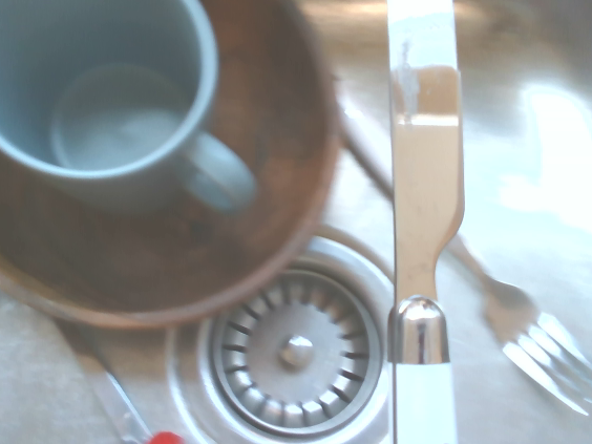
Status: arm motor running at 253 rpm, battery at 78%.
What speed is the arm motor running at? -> 253 rpm
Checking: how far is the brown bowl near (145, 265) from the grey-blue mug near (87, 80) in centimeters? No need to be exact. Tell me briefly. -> Around 9 cm, point to point.
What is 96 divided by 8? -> 12
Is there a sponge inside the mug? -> No, there is no sponge in the mug.
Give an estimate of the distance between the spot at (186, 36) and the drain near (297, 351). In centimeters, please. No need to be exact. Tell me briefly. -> It comes to 15 cm.
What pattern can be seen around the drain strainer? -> It has a ring of evenly spaced slots and ridges around its centre.
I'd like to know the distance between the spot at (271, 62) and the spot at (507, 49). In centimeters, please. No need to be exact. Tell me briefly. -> They're about 13 cm apart.
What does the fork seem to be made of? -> Shiny metal
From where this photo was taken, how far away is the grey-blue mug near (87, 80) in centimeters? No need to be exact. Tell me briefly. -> 29 cm.
